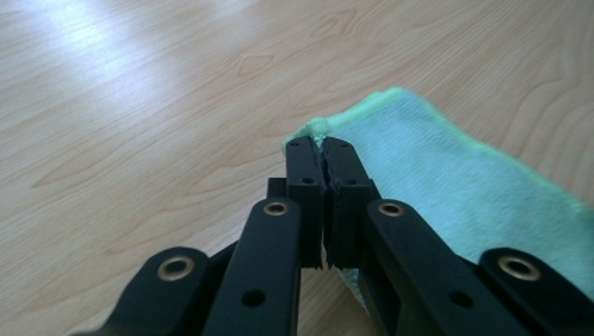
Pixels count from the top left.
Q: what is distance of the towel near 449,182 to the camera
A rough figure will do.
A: 13 cm.
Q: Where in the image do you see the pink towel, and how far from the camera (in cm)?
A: There isn't a pink towel in this view.
